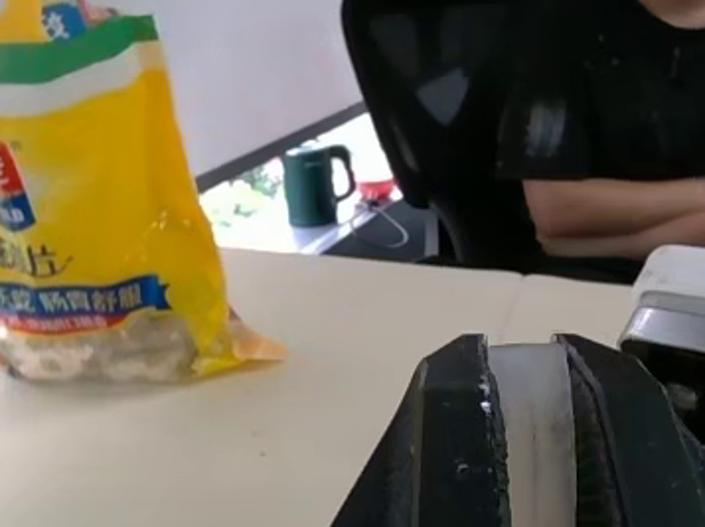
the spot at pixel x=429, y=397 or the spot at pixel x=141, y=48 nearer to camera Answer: The spot at pixel x=429, y=397 is in front.
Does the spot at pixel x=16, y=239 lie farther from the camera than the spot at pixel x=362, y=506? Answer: yes
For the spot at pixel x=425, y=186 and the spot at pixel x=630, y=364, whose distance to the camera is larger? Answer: It's the spot at pixel x=425, y=186.
